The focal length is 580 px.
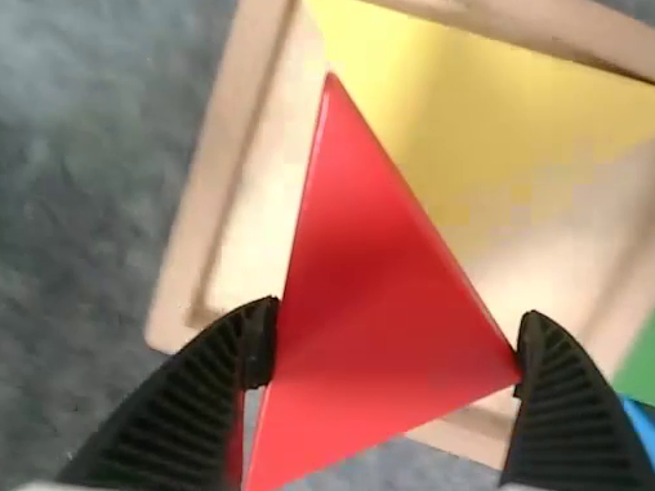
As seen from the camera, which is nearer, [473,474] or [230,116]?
[230,116]

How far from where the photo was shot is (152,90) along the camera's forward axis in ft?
0.484

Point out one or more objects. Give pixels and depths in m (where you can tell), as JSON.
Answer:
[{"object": "square wooden tray", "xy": [223, 174], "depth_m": 0.150}, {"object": "large red triangle", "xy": [370, 316]}, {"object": "yellow triangle", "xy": [499, 124], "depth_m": 0.135}]

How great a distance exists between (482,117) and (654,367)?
83 mm

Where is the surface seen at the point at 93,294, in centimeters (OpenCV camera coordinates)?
(-6.6, 1.4, 16.9)

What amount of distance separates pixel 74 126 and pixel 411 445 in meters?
0.131

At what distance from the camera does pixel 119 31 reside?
0.143 meters

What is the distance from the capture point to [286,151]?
147 millimetres

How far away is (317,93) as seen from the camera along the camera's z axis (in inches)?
5.60

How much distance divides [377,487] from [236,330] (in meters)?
0.095

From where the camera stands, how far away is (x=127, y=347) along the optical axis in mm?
175

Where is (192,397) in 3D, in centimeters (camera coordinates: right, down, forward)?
(-2.2, 2.5, 9.8)

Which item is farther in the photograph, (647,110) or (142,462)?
(647,110)

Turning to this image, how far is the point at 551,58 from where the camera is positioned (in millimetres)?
129

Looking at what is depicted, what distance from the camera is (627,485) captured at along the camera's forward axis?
7.8 cm

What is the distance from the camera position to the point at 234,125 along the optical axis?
5.71 inches

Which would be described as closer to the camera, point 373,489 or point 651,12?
point 651,12

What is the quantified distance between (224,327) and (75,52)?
0.082m
